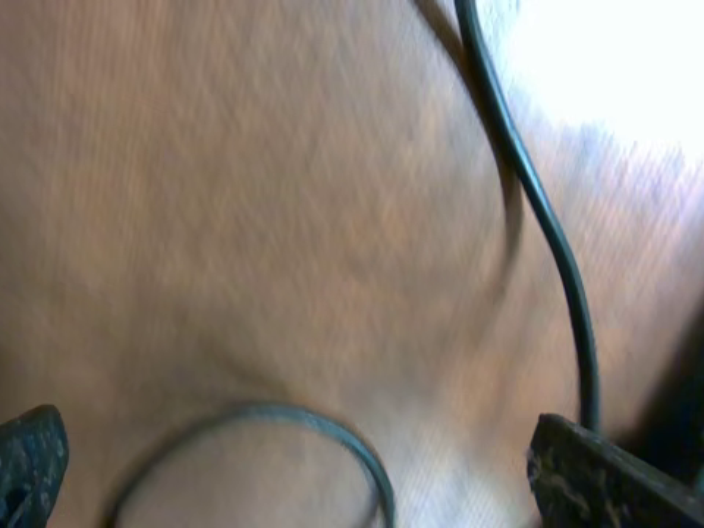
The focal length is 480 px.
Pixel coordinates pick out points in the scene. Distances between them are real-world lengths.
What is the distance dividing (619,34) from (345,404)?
6.37 inches

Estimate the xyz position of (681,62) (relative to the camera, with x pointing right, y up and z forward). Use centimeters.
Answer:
(10.8, 6.7, 16.9)

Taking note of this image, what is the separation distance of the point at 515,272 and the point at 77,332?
0.547 ft

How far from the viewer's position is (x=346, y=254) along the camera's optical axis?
6.85 inches

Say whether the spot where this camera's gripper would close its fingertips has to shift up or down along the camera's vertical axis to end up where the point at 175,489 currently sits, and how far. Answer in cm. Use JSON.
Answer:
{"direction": "down", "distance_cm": 6.2}

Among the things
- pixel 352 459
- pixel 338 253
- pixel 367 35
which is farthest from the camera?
pixel 352 459

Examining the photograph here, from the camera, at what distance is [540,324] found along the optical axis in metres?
0.194

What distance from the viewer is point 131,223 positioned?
0.160 m

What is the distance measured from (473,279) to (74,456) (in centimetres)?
17.7

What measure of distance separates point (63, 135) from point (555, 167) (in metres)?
0.168

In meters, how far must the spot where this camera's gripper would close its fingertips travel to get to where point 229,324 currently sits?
0.090

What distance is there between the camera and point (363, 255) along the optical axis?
175mm

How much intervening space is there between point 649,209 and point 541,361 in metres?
0.069

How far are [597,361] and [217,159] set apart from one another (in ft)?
0.552

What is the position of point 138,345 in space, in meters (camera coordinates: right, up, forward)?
(-0.082, -0.031, 0.174)

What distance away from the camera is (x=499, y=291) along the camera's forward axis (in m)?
0.187

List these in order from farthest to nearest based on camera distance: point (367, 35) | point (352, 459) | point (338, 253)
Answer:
1. point (352, 459)
2. point (338, 253)
3. point (367, 35)

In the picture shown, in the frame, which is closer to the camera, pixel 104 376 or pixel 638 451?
pixel 104 376

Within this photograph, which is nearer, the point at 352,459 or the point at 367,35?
the point at 367,35

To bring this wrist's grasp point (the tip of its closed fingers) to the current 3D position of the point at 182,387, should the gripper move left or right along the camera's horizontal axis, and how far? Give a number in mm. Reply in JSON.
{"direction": "left", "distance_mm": 57}

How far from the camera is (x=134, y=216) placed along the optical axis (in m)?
0.159

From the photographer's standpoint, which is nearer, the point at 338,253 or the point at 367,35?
the point at 367,35

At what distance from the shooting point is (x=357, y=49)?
153 mm

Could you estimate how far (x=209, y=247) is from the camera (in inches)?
6.55

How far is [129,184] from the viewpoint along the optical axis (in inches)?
6.12

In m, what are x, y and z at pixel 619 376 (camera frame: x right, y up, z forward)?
(0.109, -0.046, 0.206)

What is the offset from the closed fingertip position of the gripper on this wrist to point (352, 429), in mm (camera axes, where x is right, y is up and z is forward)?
(10, -34, 104)
